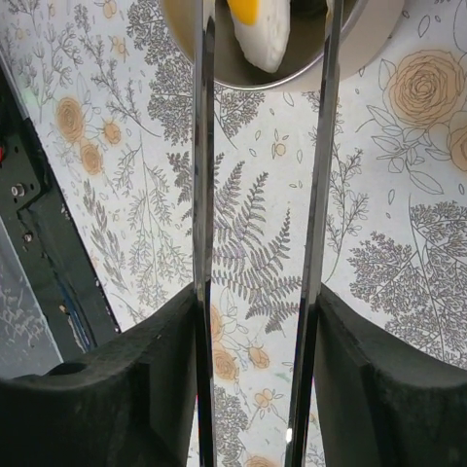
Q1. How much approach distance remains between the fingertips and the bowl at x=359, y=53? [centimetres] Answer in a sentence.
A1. The gripper's remaining advance to be level with the bowl at x=359, y=53 is 12 centimetres.

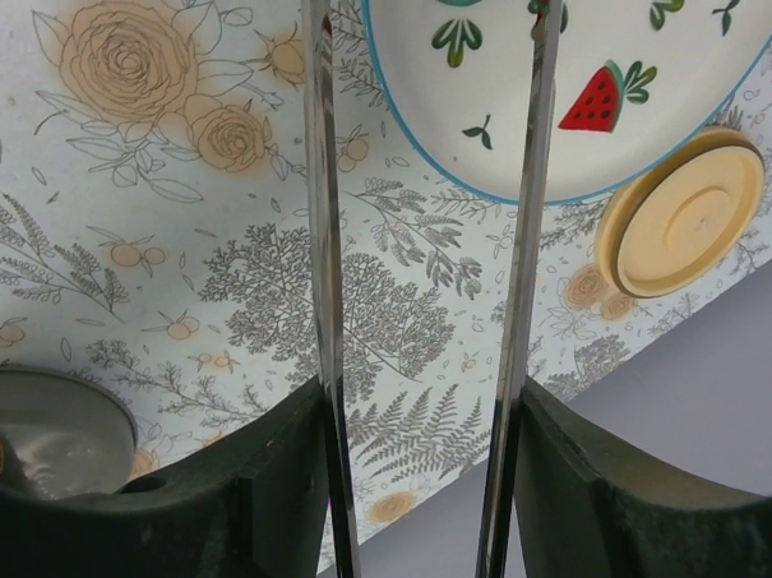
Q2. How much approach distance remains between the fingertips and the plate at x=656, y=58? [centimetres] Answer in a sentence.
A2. The gripper's remaining advance to be level with the plate at x=656, y=58 is 17 centimetres.

